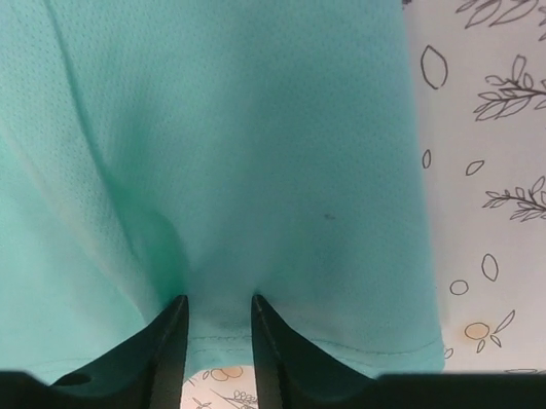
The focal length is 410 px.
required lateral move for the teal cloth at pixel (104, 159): Left.
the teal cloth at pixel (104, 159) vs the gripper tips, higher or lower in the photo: Higher.
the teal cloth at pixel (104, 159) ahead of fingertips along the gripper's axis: 0.02 m.
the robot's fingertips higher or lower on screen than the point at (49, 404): Higher.
